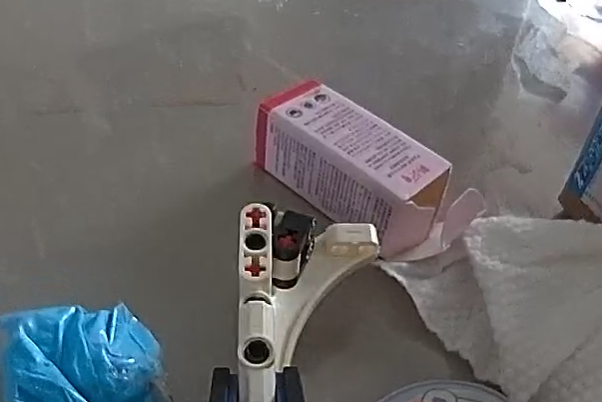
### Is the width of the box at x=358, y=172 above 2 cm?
yes

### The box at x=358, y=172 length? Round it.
8 cm

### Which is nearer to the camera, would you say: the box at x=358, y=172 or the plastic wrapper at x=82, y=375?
the plastic wrapper

